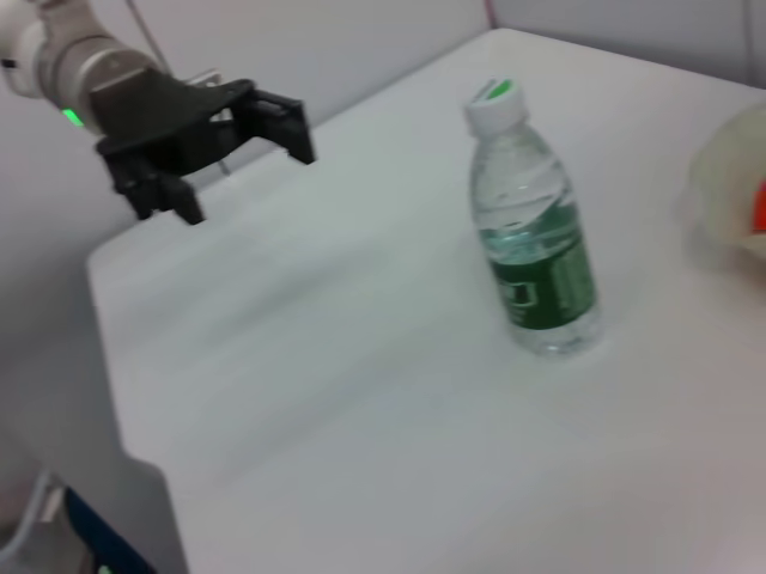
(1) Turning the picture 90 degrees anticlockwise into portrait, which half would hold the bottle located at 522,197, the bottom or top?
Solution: top
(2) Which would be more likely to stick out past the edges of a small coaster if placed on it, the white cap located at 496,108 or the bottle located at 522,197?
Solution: the bottle
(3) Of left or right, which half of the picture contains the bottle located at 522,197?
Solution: right
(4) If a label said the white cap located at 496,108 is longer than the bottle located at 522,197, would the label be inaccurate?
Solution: yes
